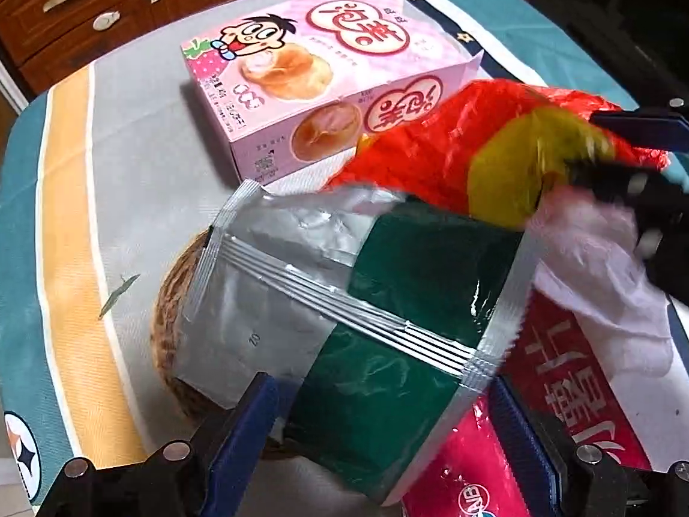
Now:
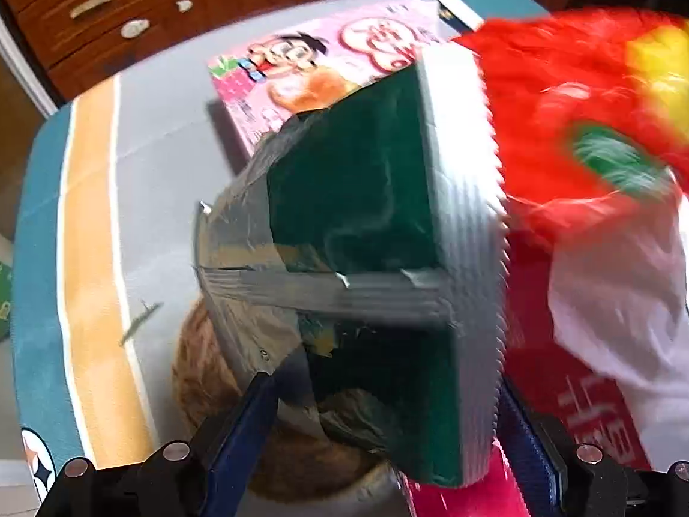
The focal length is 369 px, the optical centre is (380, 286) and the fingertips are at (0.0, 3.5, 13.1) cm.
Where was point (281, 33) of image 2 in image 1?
[252, 15]
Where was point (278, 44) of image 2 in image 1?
[249, 26]
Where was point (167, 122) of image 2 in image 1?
[141, 105]
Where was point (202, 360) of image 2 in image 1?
[177, 323]
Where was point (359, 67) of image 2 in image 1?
[327, 44]
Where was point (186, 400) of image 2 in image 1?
[164, 365]
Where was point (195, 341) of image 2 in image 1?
[171, 306]
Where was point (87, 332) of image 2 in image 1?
[66, 310]
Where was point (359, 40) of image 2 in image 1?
[326, 20]
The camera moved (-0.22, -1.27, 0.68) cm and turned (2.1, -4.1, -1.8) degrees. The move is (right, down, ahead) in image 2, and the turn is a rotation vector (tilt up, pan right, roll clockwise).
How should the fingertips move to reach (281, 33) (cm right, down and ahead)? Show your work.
Same point in image 1: (252, 15)
Lens distortion: too large to triangulate
Depth by eye: about 19.3 cm
Right of the camera: about -6.4 cm
Down from the camera: about -16.5 cm
From the fingertips = (right, down, depth) - fingertips = (-6.4, -16.5, 19.3) - (0.0, 3.5, 13.1) = (-6.4, -20.0, 6.2) cm
Is that point where the fingertips would close? no
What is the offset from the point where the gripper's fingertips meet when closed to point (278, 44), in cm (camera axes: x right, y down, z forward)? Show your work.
Same point in image 1: (249, 26)
Lens distortion: too large to triangulate
Depth by eye: about 18.7 cm
Right of the camera: about -6.3 cm
Down from the camera: about -15.0 cm
From the fingertips = (right, down, depth) - fingertips = (-6.3, -15.0, 18.7) - (0.0, 3.5, 13.1) = (-6.3, -18.5, 5.6) cm
Is that point where the fingertips would close? no
